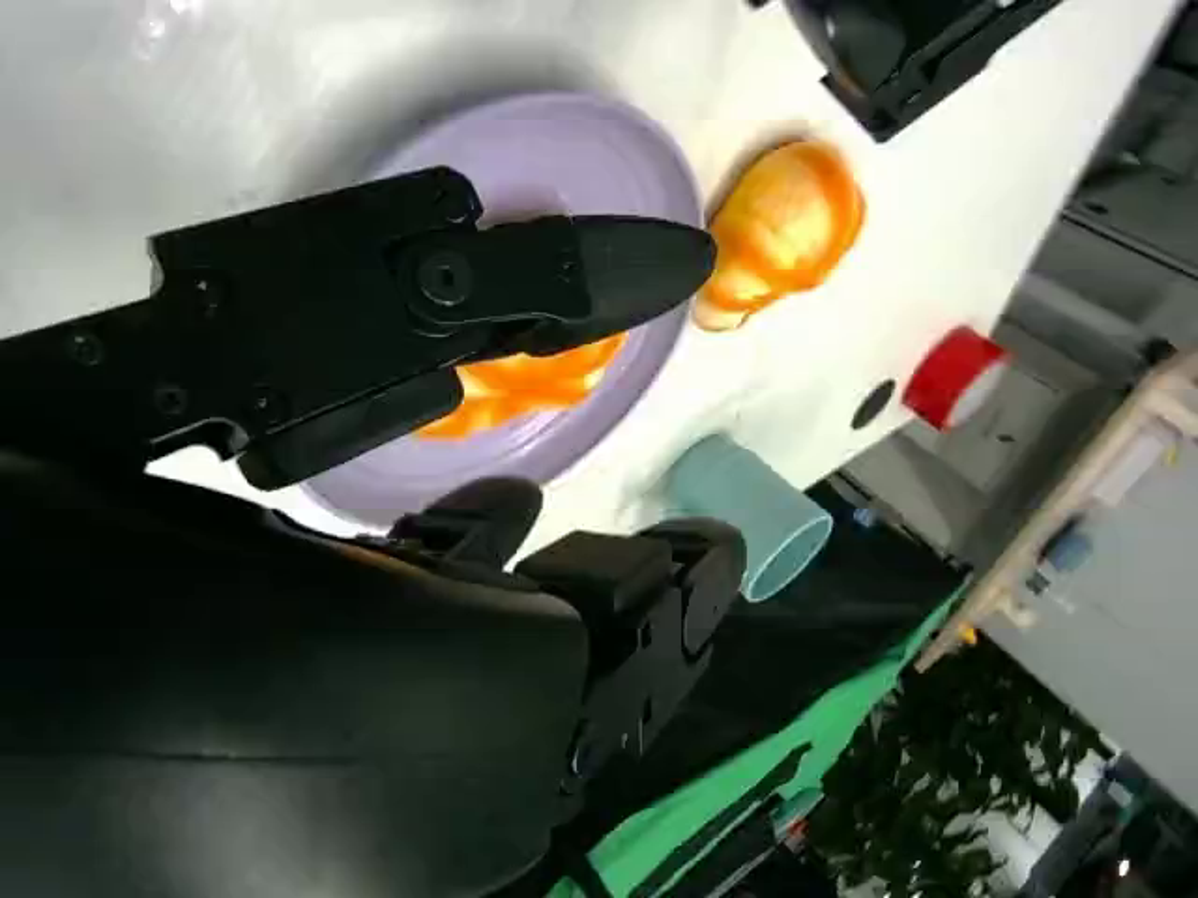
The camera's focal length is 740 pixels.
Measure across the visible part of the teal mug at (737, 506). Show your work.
Physical size: about 11.5 cm
Edge pixels: (684, 453), (801, 571)
Size in pixels = sqrt((801 - 684)^2 + (571 - 453)^2) = 166 px
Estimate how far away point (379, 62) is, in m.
0.211
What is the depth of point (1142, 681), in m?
2.058
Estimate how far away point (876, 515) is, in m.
1.126
